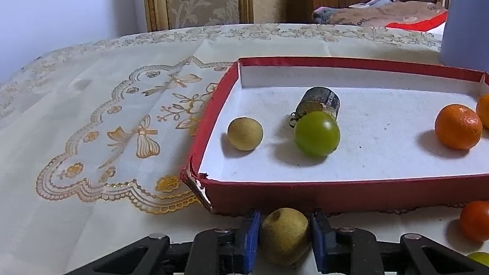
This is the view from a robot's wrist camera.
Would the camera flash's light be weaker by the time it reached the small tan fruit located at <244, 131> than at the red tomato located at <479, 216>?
Yes.
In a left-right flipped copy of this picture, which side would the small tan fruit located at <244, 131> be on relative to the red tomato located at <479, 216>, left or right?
Right.
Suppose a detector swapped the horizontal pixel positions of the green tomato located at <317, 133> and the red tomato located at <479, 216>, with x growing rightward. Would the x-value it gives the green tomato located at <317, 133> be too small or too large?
Too large.
